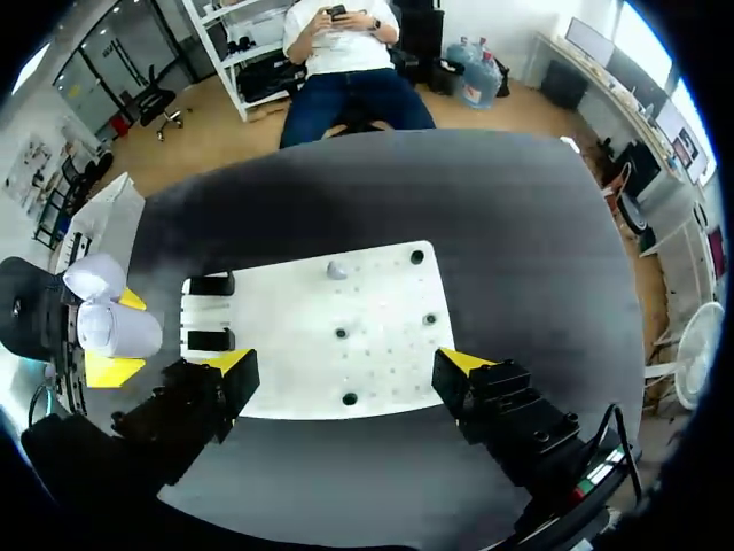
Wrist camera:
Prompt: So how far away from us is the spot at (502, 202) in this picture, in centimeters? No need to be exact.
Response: 25 cm from the camera.

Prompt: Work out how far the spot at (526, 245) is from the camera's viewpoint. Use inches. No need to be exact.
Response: Close to 9 in.

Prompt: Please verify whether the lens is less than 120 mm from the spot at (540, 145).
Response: no

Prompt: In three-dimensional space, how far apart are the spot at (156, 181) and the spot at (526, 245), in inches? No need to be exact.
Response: That's roughly 95 in.

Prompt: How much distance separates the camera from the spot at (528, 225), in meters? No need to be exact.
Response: 0.24 m or so.

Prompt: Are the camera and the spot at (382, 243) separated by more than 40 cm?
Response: no

